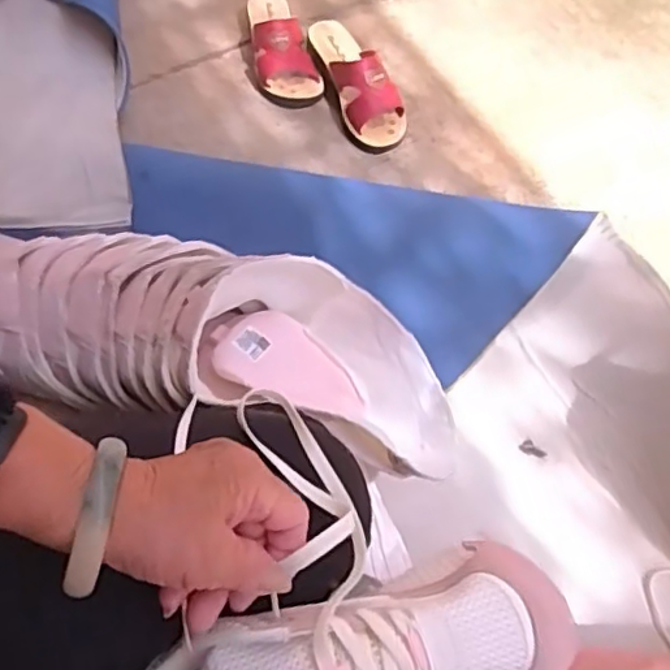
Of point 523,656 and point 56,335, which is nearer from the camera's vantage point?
point 523,656

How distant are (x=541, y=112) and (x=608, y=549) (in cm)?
59.9

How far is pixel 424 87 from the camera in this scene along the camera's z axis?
1.05 metres

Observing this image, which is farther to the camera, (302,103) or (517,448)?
(302,103)

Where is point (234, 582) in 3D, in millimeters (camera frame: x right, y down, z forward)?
(-47, 111, 342)

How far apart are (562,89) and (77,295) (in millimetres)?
806

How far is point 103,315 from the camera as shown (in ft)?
1.83

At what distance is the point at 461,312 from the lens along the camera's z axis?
85.6 centimetres

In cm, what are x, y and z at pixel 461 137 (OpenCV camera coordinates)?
(17.3, -27.7, 101.9)

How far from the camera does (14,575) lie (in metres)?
0.35

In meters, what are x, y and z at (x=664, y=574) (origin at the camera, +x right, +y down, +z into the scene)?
(0.313, 0.227, 0.765)

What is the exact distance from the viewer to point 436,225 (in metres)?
0.84

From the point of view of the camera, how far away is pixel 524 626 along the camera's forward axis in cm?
39.0

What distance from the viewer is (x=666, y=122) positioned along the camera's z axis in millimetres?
1063

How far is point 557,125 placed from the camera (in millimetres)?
1048

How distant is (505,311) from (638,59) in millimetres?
536

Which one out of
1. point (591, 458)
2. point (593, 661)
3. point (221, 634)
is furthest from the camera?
point (591, 458)

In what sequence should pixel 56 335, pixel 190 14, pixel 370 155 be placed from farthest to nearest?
pixel 190 14
pixel 370 155
pixel 56 335

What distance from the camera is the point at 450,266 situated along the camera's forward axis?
2.772ft

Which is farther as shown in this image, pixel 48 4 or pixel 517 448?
pixel 48 4

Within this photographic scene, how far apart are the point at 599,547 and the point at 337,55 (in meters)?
0.70

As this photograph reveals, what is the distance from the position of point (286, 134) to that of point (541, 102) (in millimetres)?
372

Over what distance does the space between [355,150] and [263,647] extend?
2.425 ft
